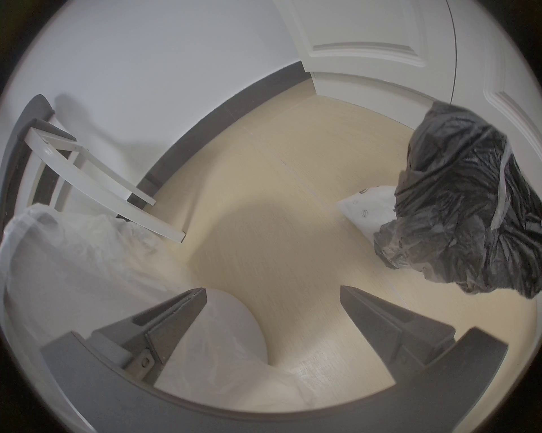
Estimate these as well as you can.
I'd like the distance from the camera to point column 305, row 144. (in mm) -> Around 295 mm
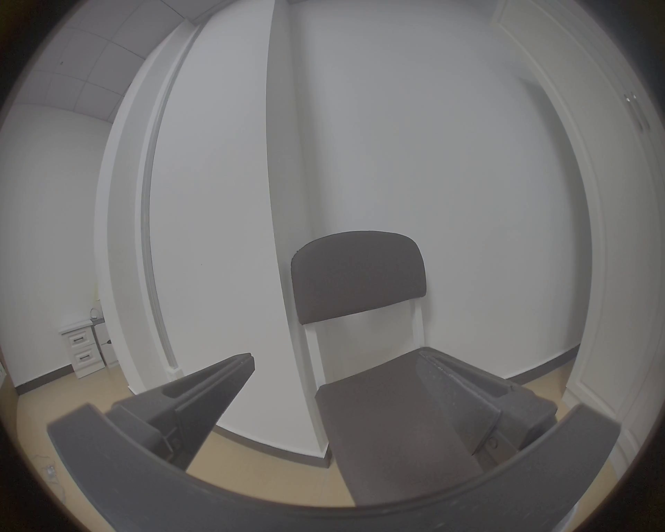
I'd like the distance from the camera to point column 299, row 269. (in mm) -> Around 398 mm
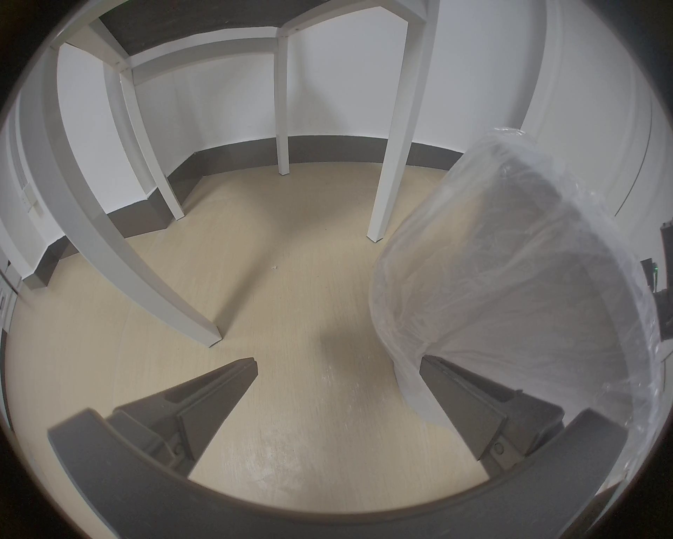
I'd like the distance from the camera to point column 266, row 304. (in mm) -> Around 261 mm
